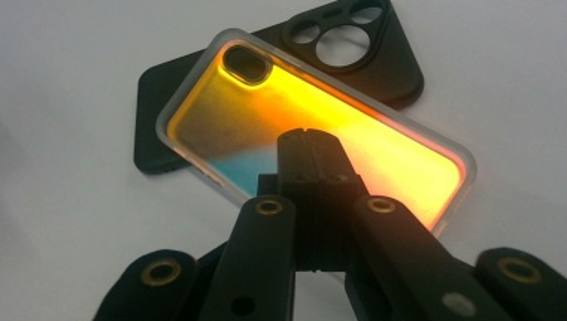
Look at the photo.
the point at <306, 32> depth (cm): 19.4
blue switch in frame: No
orange phone case position in the image: <345, 118>
